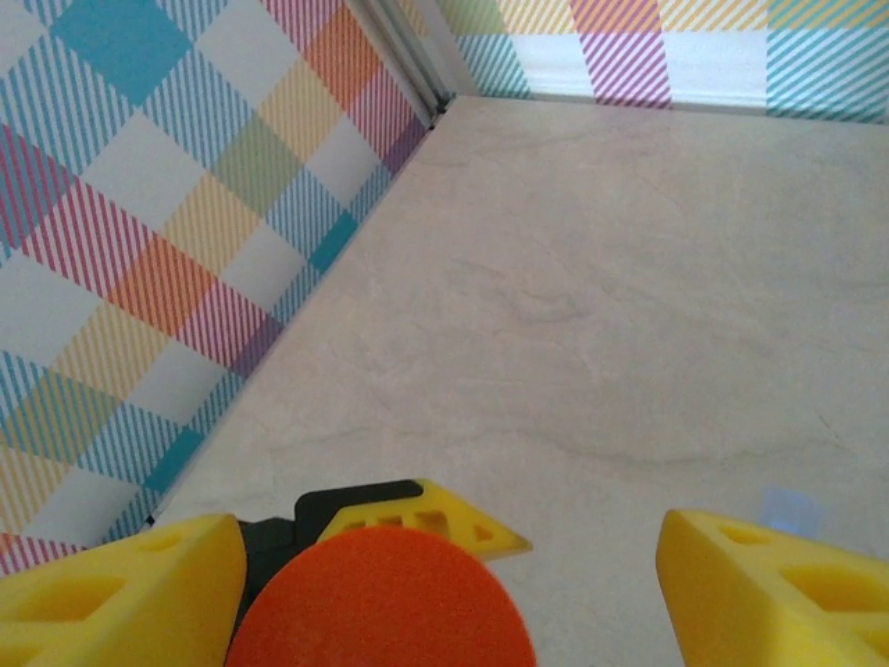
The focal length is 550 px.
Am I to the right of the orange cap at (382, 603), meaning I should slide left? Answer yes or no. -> yes
